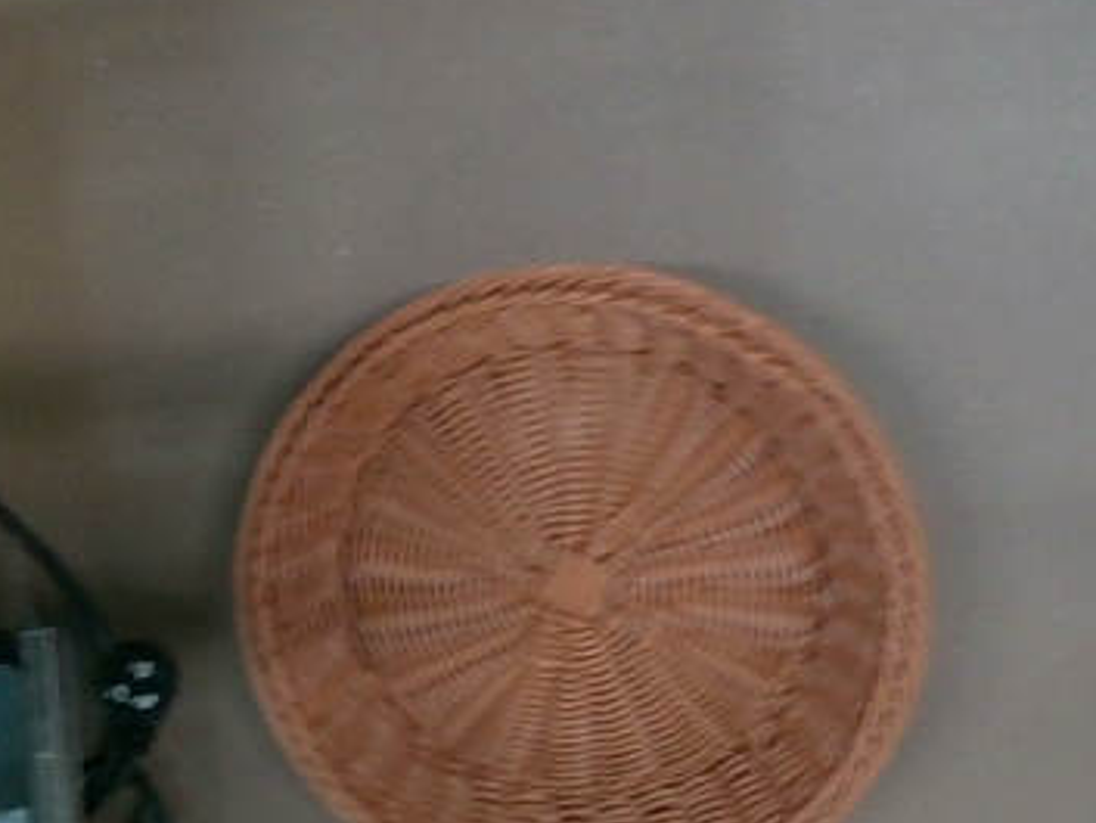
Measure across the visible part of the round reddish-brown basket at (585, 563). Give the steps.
True span ~ 28.9 cm
Opposite edges: (240, 591), (926, 591)
Span in pixels = 926 - 240 = 686 px
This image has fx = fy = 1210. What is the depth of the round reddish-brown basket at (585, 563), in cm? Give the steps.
Depth = focal length * true span / span in pixels = 1210 * 28.9 / 686 = 51.0 cm
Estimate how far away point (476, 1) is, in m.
0.506
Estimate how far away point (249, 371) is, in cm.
55.6
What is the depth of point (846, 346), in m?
0.520
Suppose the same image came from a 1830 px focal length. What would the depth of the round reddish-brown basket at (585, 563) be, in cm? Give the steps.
Depth = focal length * true span / span in pixels = 1830 * 28.9 / 686 = 77.1 cm
